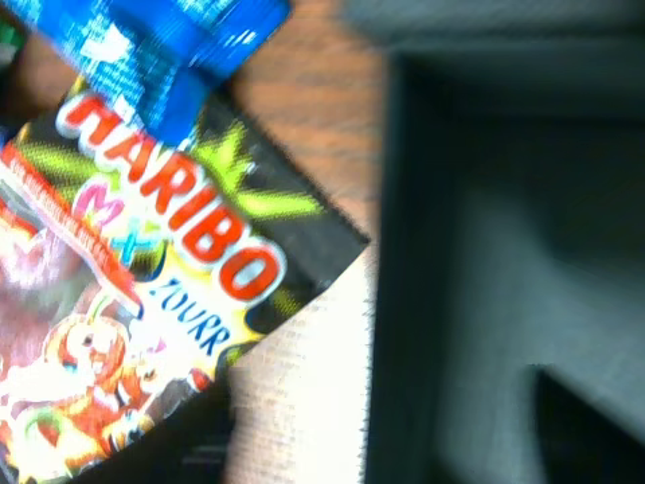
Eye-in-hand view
How much does the wrist need to advance for the fingertips to be even with the blue foil packet at <156, 51> (cm)? Answer: 6.4 centimetres.
To line the hand up with the blue foil packet at <156, 51>, how far left or right, and how far up or down (cm)? Answer: Left 6.4 centimetres, up 6.9 centimetres.
